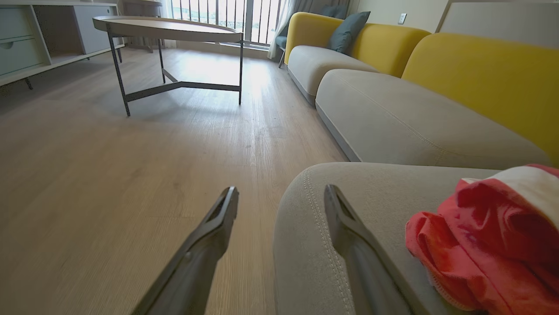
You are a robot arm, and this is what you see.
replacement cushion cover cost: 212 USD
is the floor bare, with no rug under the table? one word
Yes
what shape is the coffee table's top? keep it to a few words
round, with a raised rim
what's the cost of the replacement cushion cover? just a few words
212 USD
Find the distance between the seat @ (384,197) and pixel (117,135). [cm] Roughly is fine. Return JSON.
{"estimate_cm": 119}
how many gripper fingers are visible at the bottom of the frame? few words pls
two fingers
